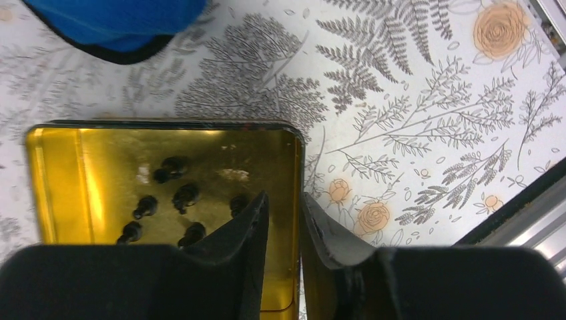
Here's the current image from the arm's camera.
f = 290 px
I want to know the distance between the gripper fingertips and the small black pawn at (146, 209). [cm] Leave out the unit. -> 13.6
Compute the distance between the fingertips and the gold tin at (95, 158). [cm] Leave out the unit. -> 16.6
